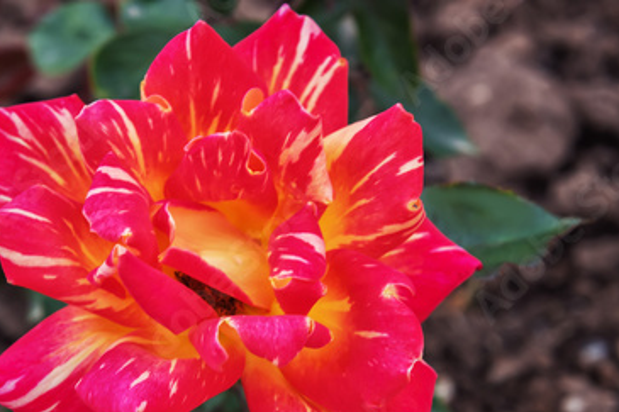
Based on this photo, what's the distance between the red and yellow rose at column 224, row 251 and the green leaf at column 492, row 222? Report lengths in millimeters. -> 70 mm
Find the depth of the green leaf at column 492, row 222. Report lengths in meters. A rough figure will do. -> 0.24 m
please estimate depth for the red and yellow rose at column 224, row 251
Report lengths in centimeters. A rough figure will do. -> 20 cm
